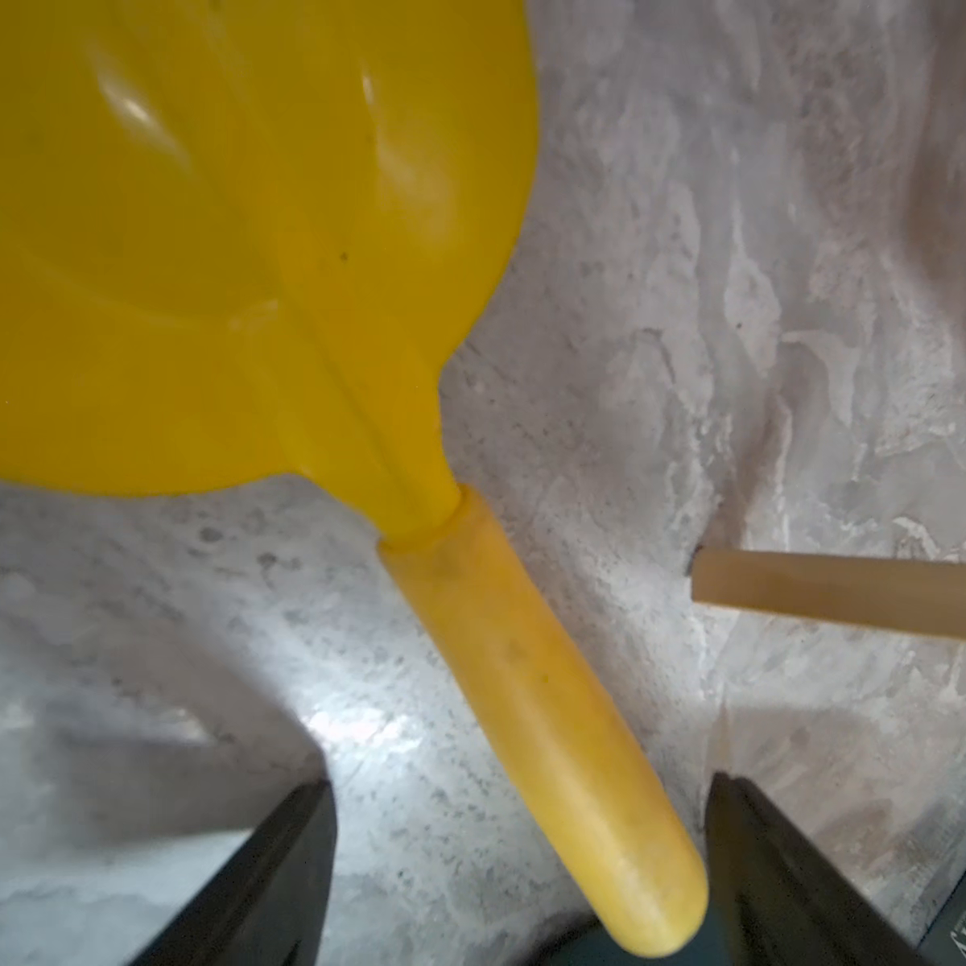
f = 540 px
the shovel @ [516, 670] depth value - 82mm.
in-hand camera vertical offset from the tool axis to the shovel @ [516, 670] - Up: 28mm.
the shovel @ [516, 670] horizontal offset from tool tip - Left: 1mm.
